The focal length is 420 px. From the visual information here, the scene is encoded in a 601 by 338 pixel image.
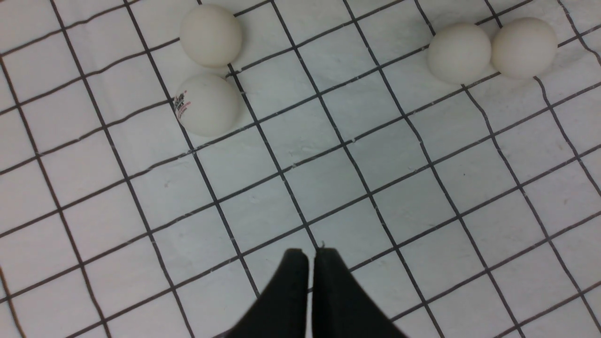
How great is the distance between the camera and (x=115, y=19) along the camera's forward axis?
0.299m

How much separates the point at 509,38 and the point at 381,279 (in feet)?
0.575

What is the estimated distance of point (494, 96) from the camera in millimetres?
296

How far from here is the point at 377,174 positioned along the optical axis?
285 mm

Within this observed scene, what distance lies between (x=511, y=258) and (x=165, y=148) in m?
0.239

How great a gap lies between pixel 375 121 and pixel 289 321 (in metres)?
0.228

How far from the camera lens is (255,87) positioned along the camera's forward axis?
11.56 inches

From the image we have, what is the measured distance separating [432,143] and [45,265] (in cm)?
26.4

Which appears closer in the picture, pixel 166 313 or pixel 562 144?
pixel 166 313

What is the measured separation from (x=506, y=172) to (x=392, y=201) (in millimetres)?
80

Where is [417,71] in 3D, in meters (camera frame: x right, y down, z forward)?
(0.081, -0.073, 0.298)

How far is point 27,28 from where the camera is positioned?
0.972ft

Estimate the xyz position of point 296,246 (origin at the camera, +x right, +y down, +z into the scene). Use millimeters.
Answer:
(-4, 47, 276)

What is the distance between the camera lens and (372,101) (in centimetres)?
29.4

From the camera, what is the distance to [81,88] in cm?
29.0

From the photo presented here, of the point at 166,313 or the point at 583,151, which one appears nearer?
the point at 166,313

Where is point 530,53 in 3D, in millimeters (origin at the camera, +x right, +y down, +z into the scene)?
(146, -78, 272)

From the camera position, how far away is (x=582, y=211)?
285 mm

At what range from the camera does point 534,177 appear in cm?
28.8

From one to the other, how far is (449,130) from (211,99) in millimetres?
161
